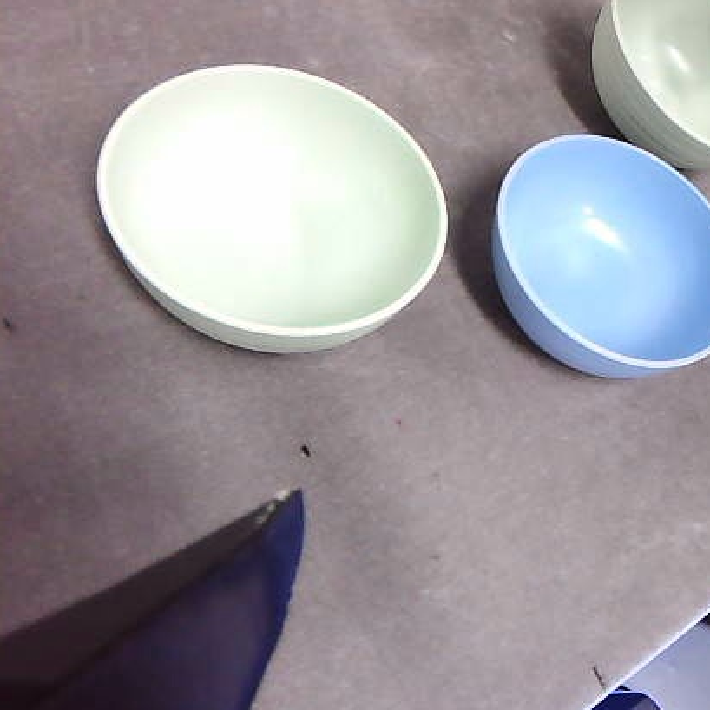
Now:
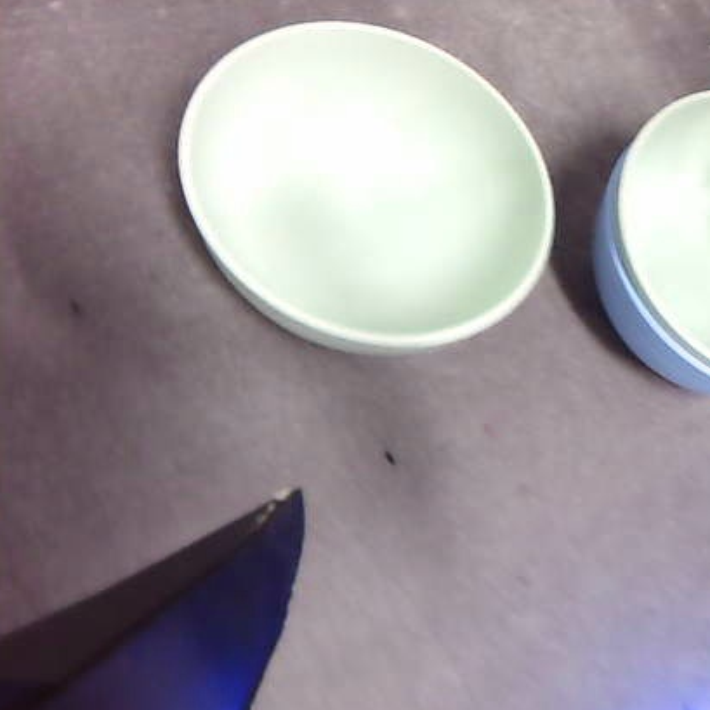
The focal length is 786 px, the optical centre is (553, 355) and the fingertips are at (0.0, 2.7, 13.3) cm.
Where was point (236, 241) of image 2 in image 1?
[156, 259]
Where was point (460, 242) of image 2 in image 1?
[367, 253]
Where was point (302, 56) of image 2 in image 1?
[209, 97]
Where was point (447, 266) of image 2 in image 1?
[355, 274]
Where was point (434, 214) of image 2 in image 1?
[343, 229]
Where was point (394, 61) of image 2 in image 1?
[295, 97]
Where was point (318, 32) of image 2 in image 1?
[221, 74]
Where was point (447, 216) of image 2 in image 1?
[354, 231]
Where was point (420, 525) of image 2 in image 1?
[335, 510]
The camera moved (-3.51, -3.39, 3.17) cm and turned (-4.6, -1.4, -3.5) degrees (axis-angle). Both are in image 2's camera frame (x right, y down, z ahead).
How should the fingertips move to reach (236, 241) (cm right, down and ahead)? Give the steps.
In image 1: (156, 259)
Lens distortion: small
Corrected for the turn = (156, 259) rotated by (4.6, 1.4, 3.5) degrees = (183, 172)
Disparity in y = 172 - 241 = -69 px
Pixels from centre = 172 - 355 = -183 px
Depth = (focal length · move down - pixels from centre · move ahead) / disparity = (786 · (-3.39) - (-183) · 3.17) / (-69) = (-2664.54 - (-580.11)) / (-69) = -2084.43 / (-69) = 30.2 cm
Right of the camera ≈ -12.0 cm
Down from the camera ≈ -4.3 cm
From the fingertips = (right, down, depth) - fingertips = (-12.0, -4.3, 30.2) - (0.0, 2.7, 13.3) = (-12.0, -7.0, 16.9) cm
Is that point where the fingertips would close? no
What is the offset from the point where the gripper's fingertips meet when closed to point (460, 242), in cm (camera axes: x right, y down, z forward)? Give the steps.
In image 1: (367, 253)
Lens distortion: small
Corrected for the turn = (367, 253) rotated by (4.6, 1.4, 3.5) degrees = (393, 178)
Disparity in x = 393 - 460 = -67 px
Pixels from centre = 393 - 553 = -160 px
Depth = (focal length · move right - pixels from centre · move ahead) / disparity = (786 · (-3.51) - (-160) · 3.17) / (-67) = (-2758.86 - (-507.2)) / (-67) = -2251.66 / (-67) = 33.6 cm
Right of the camera = (x - centre x) · depth / focal length = (460 - 553) · 33.6 / 786 = -4.0 cm
Down from the camera = (y - centre y) · depth / focal length = (242 - 355) · 33.6 / 786 = -4.8 cm
From the fingertips = (right, down, depth) - fingertips = (-4.0, -4.8, 33.6) - (0.0, 2.7, 13.3) = (-4.0, -7.5, 20.3) cm
Is that point where the fingertips would close? no
